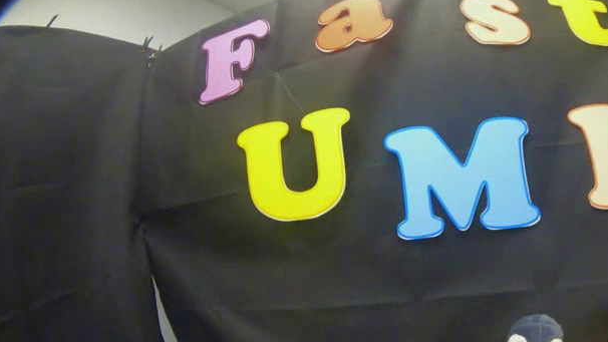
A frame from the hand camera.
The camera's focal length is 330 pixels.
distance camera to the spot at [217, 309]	95.5 centimeters
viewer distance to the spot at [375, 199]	79.3 centimeters
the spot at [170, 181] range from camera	108.7 centimeters
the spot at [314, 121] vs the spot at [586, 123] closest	the spot at [586, 123]
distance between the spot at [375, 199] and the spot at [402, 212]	7.7 centimeters
